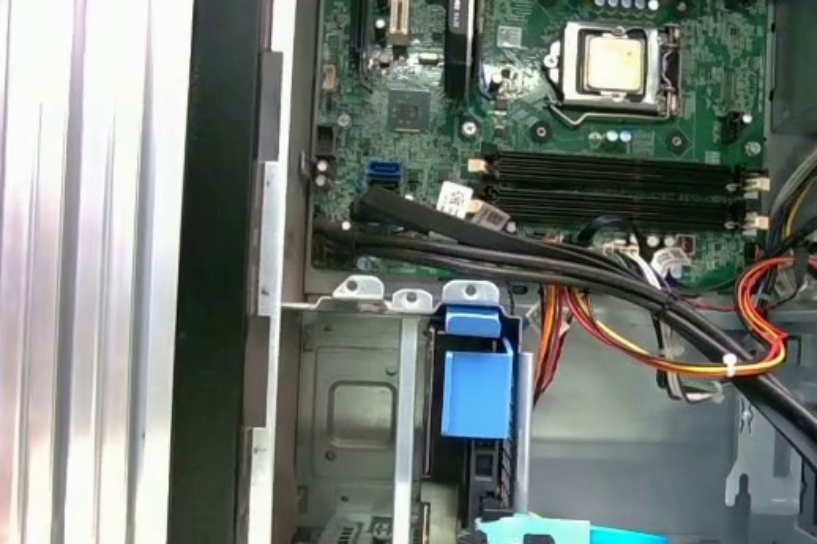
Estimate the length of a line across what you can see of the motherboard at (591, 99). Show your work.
Actual size ~ 24.6 cm
Edges: (319, 84), (766, 109)
Apparent size = sqrt((766 - 319)**2 + (109 - 84)**2) = 448 px
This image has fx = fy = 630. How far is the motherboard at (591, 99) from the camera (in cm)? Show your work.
Distance = focal length * actual size / apparent size = 630 * 24.6 / 448 = 34.6 cm
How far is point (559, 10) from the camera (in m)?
0.339
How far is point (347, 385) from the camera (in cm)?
34.1
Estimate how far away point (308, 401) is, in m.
0.339
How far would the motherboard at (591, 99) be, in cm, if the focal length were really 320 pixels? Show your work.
Distance = focal length * actual size / apparent size = 320 * 24.6 / 448 = 17.6 cm
